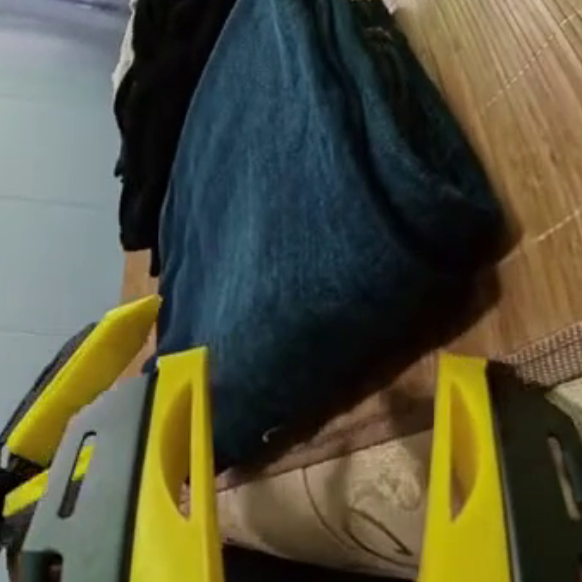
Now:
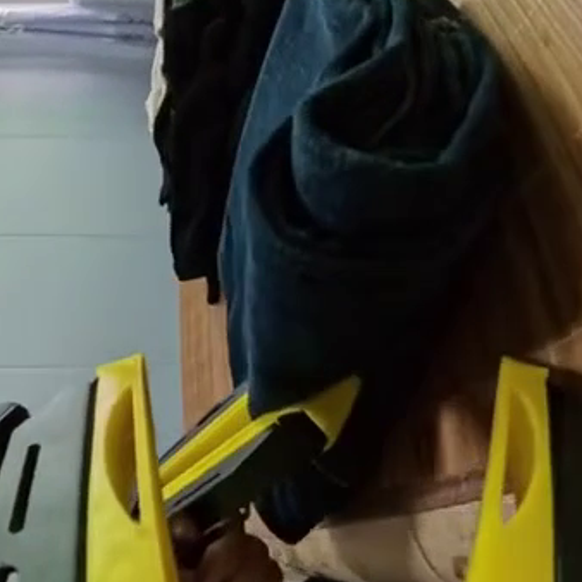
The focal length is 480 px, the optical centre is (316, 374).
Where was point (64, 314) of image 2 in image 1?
[10, 277]
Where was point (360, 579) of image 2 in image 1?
[265, 544]
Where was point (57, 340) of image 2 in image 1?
[1, 302]
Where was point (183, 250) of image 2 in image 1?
[131, 219]
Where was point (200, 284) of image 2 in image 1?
[145, 256]
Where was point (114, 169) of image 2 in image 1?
[75, 137]
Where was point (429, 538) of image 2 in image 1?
[317, 486]
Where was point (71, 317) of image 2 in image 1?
[17, 281]
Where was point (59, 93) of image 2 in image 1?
[29, 55]
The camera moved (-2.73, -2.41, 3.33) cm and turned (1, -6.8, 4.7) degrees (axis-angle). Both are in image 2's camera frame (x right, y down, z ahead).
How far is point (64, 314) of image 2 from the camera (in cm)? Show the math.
In image 1: (10, 277)
Lens distortion: too large to triangulate
Estimated depth ≈ 207.0 cm
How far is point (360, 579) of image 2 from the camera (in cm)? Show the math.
In image 1: (265, 544)
Lens distortion: too large to triangulate
Estimated depth ≈ 42.6 cm
